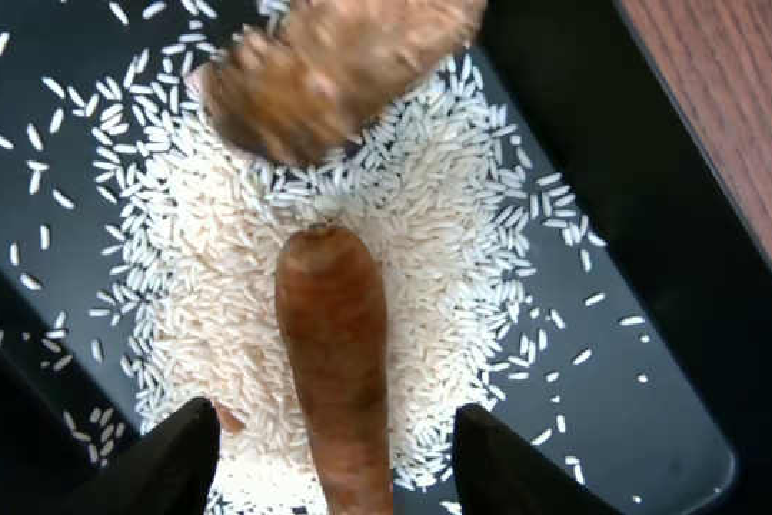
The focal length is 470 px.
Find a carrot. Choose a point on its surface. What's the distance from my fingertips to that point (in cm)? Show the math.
Where the fingertips would meet: pixel (333, 424), depth ≈ 9.5 cm
Carrot: pixel (330, 302), depth ≈ 10.3 cm
Forward = object depth - fingertip depth = 10.3 - 9.5 = 0.8 cm
Right of the fingertips ≈ -0.1 cm
Down from the fingertips ≈ -2.4 cm
Distance = √(forward² + right² + down²) = √(0.8² + (-0.1)² + (-2.4)²) = 2.5 cm
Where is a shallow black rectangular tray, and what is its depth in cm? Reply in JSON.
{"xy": [604, 122], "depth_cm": 10.5}
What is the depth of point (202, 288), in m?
0.133
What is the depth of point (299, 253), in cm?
10.4
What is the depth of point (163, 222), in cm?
13.1
